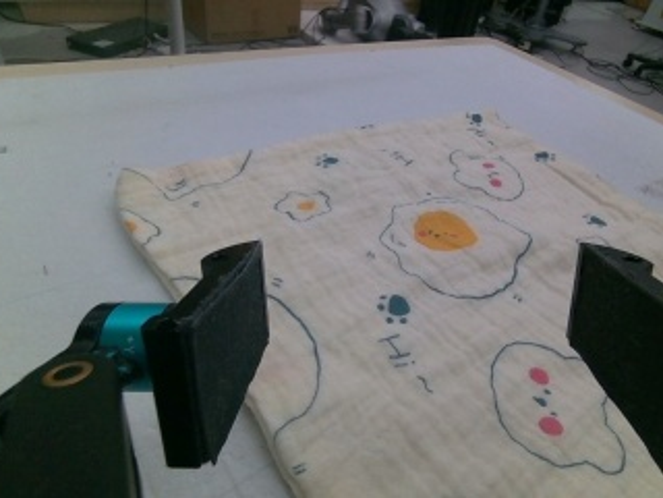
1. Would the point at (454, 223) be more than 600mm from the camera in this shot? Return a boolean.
false
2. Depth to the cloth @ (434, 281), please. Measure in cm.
About 21.1cm from the camera.
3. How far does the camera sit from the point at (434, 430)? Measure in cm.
Around 15.4cm.
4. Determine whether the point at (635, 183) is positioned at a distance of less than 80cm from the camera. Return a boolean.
true
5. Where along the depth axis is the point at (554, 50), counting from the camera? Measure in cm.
Approximately 302.6cm.
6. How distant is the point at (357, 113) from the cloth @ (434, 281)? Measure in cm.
Around 17.9cm, point to point.
